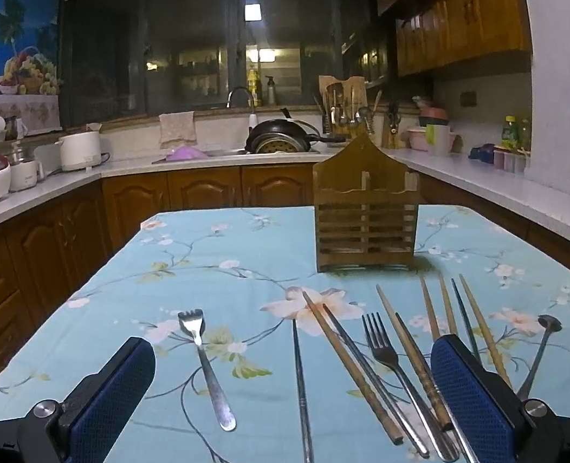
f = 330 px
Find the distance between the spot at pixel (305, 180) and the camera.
151.5 cm.

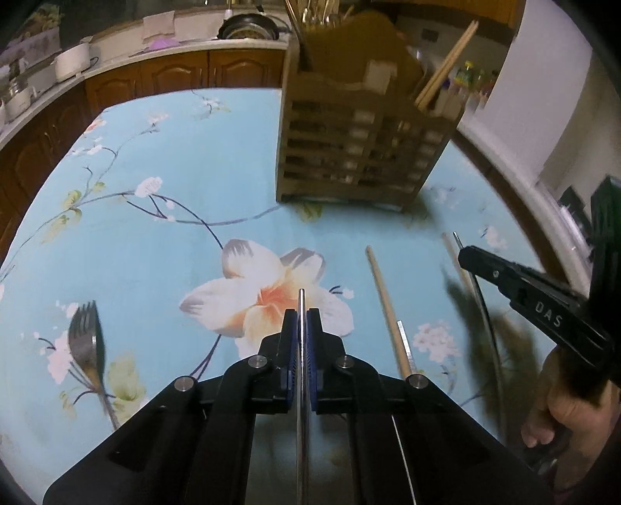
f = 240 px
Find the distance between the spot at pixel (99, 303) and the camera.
13.0 cm.

